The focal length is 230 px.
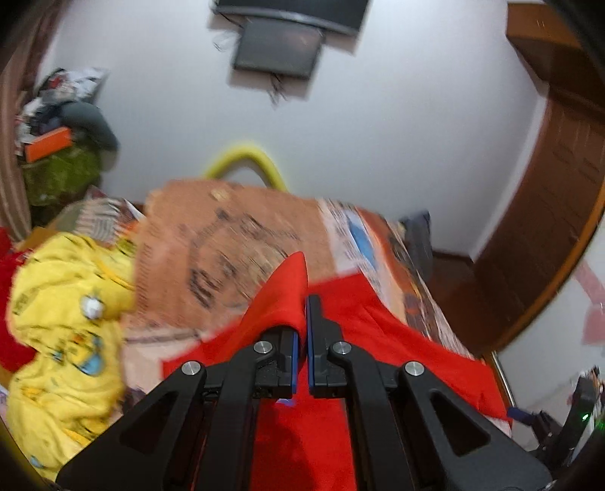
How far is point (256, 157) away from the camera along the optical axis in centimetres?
116.9

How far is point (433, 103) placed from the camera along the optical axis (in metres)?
1.052

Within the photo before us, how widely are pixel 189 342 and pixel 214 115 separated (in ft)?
3.643

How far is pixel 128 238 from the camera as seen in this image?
0.377m

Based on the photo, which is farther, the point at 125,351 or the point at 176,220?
the point at 176,220

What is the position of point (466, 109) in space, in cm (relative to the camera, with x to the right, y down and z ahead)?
(109.1, -88.8, 105.8)

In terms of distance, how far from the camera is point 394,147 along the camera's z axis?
4.055 ft

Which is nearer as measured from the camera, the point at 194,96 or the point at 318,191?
the point at 194,96

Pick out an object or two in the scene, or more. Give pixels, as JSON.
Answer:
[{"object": "yellow printed garment", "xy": [64, 321]}]

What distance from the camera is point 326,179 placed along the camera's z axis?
1.339m

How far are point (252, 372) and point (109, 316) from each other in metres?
0.386

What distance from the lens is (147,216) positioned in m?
0.391

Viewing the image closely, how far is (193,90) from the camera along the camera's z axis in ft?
2.995

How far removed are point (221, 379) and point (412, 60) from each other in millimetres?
1499

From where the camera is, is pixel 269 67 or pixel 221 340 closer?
pixel 221 340

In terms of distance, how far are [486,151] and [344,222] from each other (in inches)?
62.14

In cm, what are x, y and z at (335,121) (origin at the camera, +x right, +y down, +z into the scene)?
(18.1, -65.5, 112.2)

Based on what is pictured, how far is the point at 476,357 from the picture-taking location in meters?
1.029
